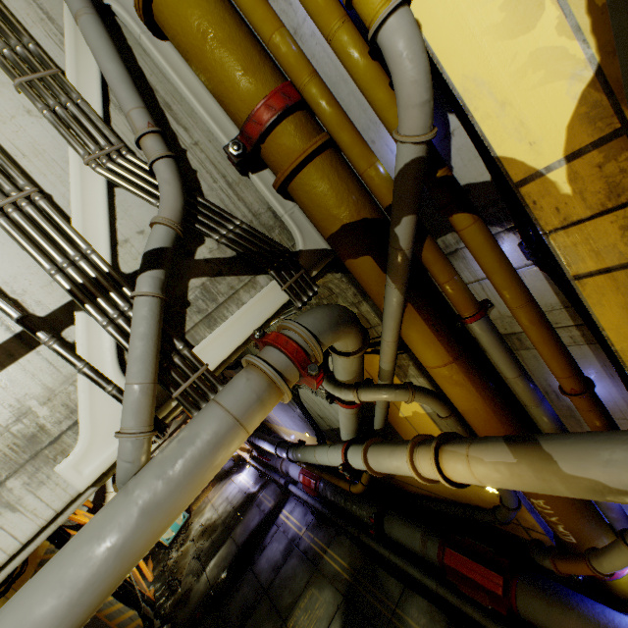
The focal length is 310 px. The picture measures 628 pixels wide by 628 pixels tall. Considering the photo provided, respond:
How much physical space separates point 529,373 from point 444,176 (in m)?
2.93

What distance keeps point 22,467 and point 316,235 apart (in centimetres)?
370

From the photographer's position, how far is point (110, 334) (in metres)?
2.85

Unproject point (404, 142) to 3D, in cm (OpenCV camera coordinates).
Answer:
(68, -127, 234)

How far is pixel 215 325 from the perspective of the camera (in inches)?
136

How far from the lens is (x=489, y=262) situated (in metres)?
3.06

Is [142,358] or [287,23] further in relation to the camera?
[287,23]

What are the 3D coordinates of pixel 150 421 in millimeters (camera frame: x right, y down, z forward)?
(-1400, 921, 2691)

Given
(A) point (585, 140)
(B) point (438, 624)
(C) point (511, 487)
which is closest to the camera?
(A) point (585, 140)

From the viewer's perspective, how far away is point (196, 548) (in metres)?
14.9

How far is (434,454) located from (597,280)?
2514 millimetres

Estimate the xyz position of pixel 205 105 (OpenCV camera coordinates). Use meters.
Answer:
(-1.31, -2.51, 3.78)

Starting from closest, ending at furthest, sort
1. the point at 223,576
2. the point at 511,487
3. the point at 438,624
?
the point at 511,487 → the point at 438,624 → the point at 223,576

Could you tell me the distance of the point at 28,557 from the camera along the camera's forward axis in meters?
9.55

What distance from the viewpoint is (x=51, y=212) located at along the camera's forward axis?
279 cm

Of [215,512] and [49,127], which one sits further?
[215,512]

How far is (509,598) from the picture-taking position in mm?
5508

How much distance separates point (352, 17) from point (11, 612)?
5.18 metres

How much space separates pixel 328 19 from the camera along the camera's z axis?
2.57 metres

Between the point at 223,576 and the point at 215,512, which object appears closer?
the point at 223,576

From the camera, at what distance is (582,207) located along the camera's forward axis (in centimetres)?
229

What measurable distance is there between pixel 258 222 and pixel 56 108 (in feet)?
7.05

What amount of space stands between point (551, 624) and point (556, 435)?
4768mm
